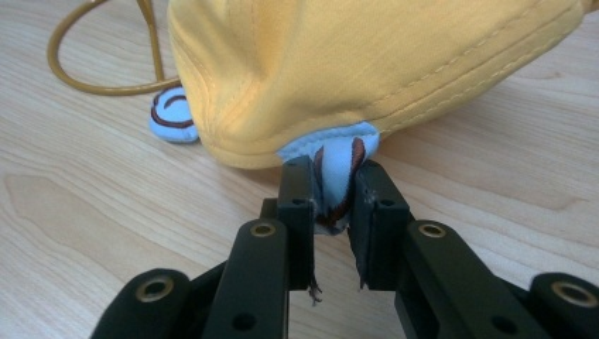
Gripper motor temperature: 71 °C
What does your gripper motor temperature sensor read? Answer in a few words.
It reads 71 °C.
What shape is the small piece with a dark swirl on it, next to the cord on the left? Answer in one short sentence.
It is rounded, like a disc.
Am I right that the spot at (x=502, y=37) is closer to the camera than the spot at (x=23, y=86), or not? Reply YES or NO.
YES.
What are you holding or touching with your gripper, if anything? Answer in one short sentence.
I'm gripping a small light blue fabric tab with brown markings.
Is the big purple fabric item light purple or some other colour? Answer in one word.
Yellow
Is it the spot at (x=561, y=72) or the spot at (x=368, y=64) that's closer to the camera?
spot at (x=368, y=64)
Distance of the spot at (x=352, y=105) from the lens, in mm?
92
What's the distance from my viewpoint to the spot at (x=239, y=123), in mm?
117
